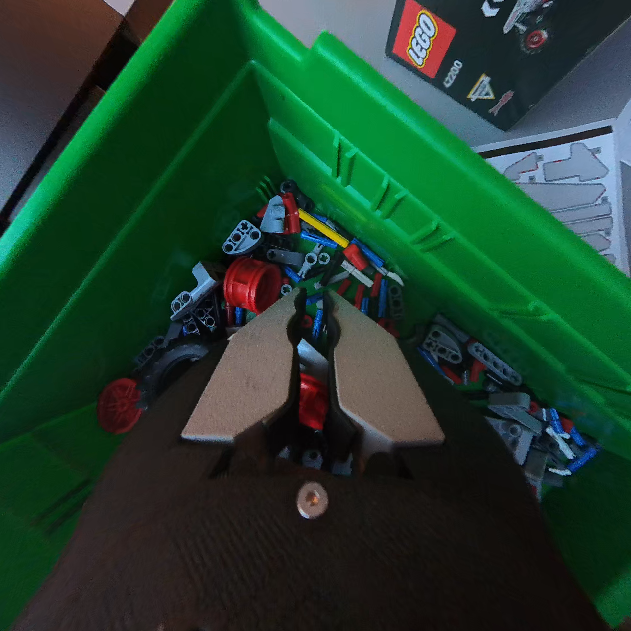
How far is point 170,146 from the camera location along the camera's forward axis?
0.300 feet

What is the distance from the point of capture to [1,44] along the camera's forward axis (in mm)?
174

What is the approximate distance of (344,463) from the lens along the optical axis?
0.16 meters

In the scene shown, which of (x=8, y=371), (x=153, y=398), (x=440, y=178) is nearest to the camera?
(x=440, y=178)

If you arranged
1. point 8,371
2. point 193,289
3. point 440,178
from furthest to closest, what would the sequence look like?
point 193,289, point 8,371, point 440,178

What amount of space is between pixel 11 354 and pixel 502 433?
9.53 inches

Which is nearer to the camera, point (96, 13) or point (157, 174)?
point (157, 174)

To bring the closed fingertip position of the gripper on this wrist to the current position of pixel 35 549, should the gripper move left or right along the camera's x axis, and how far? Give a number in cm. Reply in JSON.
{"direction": "left", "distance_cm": 11.3}

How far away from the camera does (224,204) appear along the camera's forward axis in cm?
13.3

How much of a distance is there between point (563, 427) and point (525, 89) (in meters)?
0.19

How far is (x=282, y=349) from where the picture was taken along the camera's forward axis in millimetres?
91

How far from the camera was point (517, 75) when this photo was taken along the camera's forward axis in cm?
13.1

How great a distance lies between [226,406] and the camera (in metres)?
0.07

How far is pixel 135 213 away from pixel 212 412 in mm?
80

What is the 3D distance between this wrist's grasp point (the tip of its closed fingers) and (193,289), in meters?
0.07

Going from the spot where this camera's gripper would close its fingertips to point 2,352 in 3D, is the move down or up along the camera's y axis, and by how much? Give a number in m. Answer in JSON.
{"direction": "down", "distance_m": 0.028}

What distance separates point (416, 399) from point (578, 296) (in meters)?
0.06

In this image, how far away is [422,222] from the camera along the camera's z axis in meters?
0.10

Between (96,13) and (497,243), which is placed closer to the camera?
(497,243)

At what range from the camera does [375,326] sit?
103 mm

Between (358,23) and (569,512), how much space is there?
32.1cm

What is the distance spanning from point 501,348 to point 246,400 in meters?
0.14

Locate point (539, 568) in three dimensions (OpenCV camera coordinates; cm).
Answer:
(3.8, 4.3, 4.5)

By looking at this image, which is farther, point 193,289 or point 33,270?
point 193,289

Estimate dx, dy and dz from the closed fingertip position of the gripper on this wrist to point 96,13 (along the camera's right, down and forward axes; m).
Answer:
(-0.140, -0.178, 0.017)

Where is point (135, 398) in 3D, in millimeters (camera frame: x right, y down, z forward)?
(-107, 49, 157)

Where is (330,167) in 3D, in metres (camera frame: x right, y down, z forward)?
(0.006, -0.065, 0.117)
